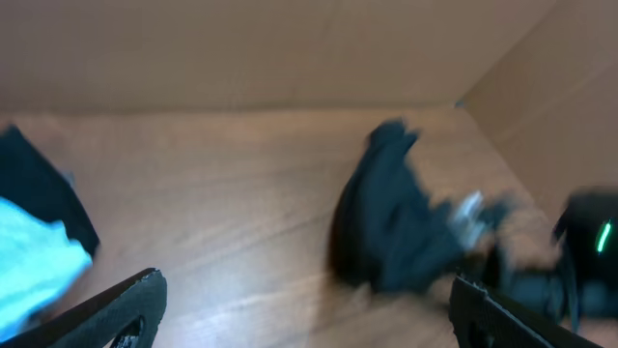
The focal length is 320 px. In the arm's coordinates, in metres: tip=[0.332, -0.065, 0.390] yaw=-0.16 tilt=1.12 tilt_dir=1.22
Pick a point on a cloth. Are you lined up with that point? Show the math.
Cloth: pixel (45, 260)
Spot straight below the gripper: below the image
Offset right in the image ~ -0.156 m
Offset up in the image ~ 0.075 m
Image right, in the arm's axes = (cos(yaw), sin(yaw)) = (cos(-0.16), sin(-0.16)) = (0.987, -0.159)
Image up, in the arm's axes = (-sin(yaw), cos(yaw)) = (0.159, 0.987)
Move = offset right * image right + offset up * image up = -0.156 * (0.987, -0.159) + 0.075 * (0.159, 0.987) = (-0.142, 0.099) m
New position = tip + move = (0.332, -0.065) + (-0.142, 0.099) = (0.190, 0.034) m
Length of the move = sqrt((-0.142)**2 + 0.099**2) = 0.173 m
Lined up (within 0.02 m)? 0.173 >= 0.02, so no
